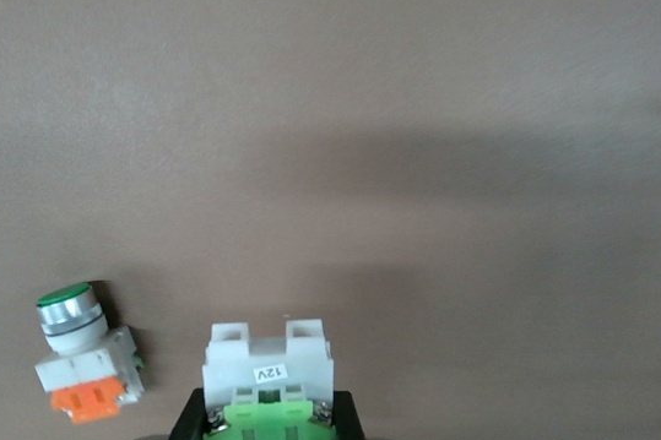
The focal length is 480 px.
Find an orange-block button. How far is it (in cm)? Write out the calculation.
Pixel: (92, 401)
Opposite edges: (55, 410), (122, 394)
Apparent size = sqrt((122 - 55)**2 + (410 - 394)**2) = 69 px
True size ~ 3.3 cm
Depth = focal length * true size / apparent size = 480 * 3.3 / 69 = 23.0 cm
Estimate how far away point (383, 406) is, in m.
0.257
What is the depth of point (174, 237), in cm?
23.4
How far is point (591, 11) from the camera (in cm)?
21.1
